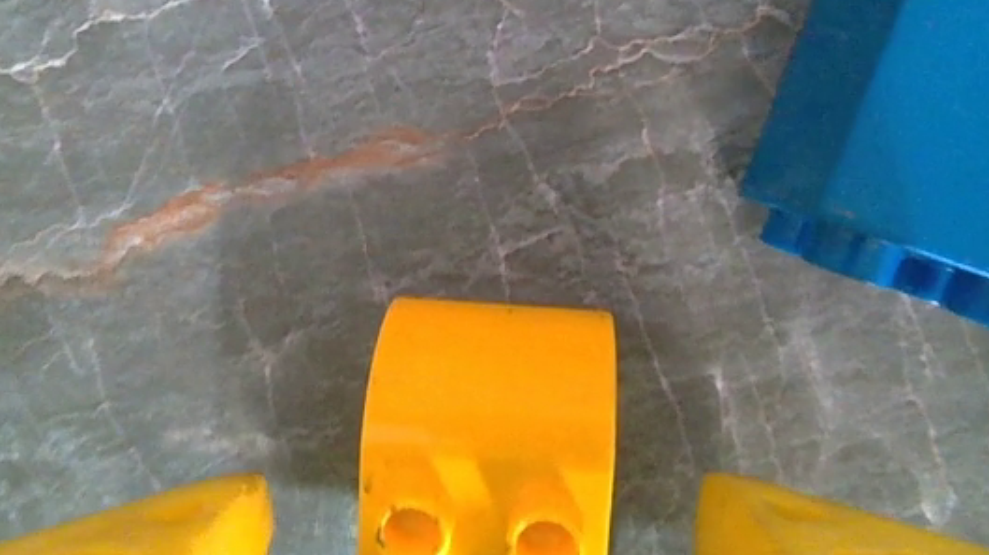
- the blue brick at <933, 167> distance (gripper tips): 6.4 centimetres
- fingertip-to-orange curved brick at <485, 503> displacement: left by 0.0 centimetres; up by 0.4 centimetres; back by 0.3 centimetres
